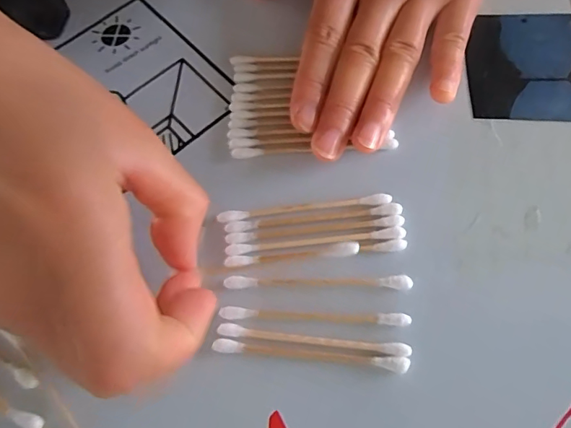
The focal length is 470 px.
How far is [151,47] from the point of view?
0.764ft

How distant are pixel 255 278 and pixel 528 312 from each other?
106 mm

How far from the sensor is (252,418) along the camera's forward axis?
176 millimetres

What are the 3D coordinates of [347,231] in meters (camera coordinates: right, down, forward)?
(0.026, 0.006, 0.190)

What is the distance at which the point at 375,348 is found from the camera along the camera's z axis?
0.175 m

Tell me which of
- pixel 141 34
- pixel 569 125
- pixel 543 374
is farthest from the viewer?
pixel 141 34

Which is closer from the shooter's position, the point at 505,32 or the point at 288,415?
the point at 288,415

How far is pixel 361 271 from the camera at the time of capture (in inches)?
7.25

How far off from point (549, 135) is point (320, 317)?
5.00 inches

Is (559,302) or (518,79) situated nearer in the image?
(559,302)

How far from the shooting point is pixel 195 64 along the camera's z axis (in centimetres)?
22.6

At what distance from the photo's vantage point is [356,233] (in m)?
0.189

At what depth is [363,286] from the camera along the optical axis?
18.2 cm

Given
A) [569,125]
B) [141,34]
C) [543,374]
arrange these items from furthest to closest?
[141,34], [569,125], [543,374]

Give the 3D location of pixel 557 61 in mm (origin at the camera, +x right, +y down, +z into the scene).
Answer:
(131, -73, 204)

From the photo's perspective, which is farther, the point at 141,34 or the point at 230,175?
the point at 141,34

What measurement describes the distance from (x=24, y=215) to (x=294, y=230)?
0.101m

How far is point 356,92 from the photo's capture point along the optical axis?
0.644ft

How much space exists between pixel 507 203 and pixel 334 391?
0.101 m

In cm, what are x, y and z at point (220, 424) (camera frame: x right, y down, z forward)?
(-2.1, 7.2, 17.6)

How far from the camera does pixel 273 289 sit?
0.612ft

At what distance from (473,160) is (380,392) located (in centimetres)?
10.2
